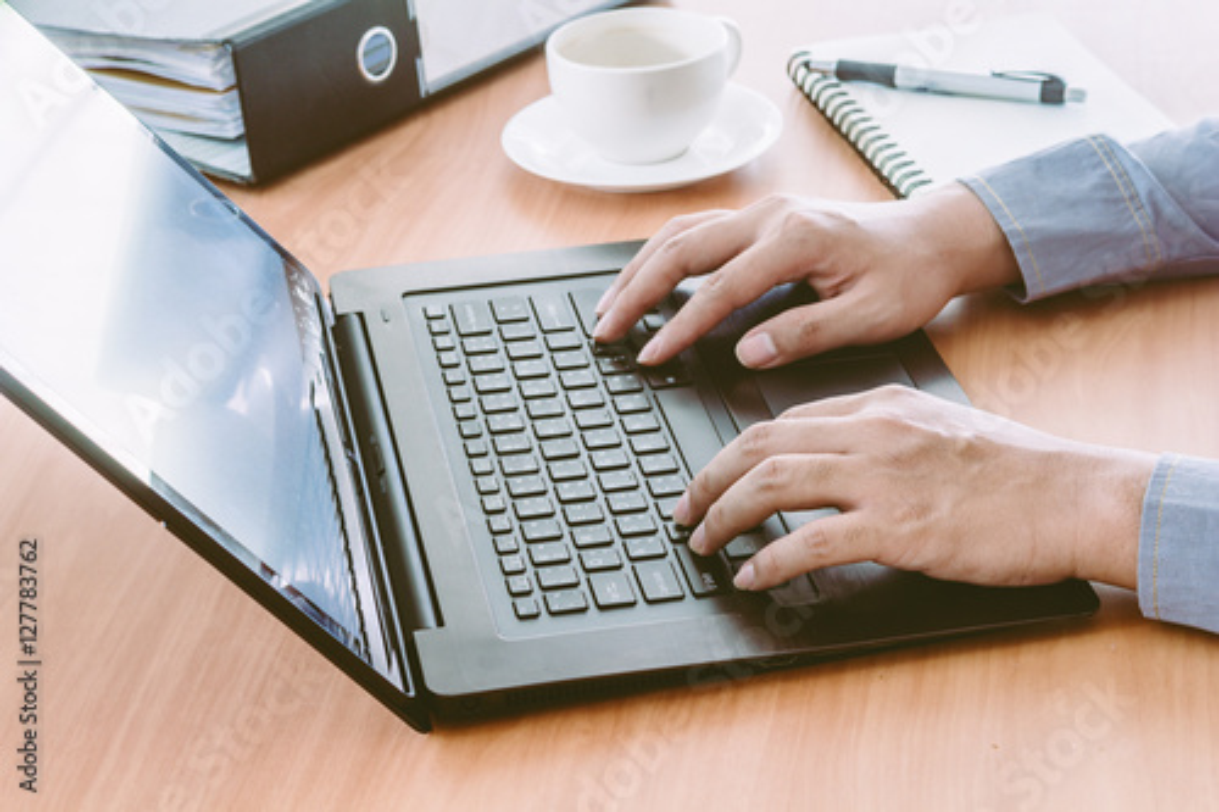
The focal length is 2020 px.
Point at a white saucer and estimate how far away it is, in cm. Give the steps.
Pixel: (696, 164)
Opposite edges: (508, 154), (778, 135)
Apparent size = √((778 - 508)² + (154 - 135)²) = 271 px
Physical size ≈ 14.1 cm
Depth = focal length × physical size / apparent size = 2020 × 14.1 / 271 = 105.1 cm
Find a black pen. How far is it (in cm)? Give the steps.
Pixel: (954, 81)
Opposite edges: (805, 64), (1086, 93)
Apparent size = √((1086 - 805)² + (93 - 64)²) = 282 px
Physical size ≈ 14.6 cm
Depth = focal length × physical size / apparent size = 2020 × 14.6 / 282 = 104.6 cm
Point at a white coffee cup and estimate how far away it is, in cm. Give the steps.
Pixel: (642, 79)
Opposite edges: (554, 93), (739, 59)
Apparent size = √((739 - 554)² + (93 - 59)²) = 188 px
Physical size ≈ 9.5 cm
Depth = focal length × physical size / apparent size = 2020 × 9.5 / 188 = 102.1 cm
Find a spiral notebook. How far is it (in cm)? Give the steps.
Pixel: (969, 123)
Opposite edges: (813, 103), (1144, 98)
Apparent size = √((1144 - 813)² + (103 - 98)²) = 331 px
Physical size ≈ 17.1 cm
Depth = focal length × physical size / apparent size = 2020 × 17.1 / 331 = 104.4 cm
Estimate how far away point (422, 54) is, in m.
1.079
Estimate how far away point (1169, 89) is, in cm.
109.4
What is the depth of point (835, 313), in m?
0.888
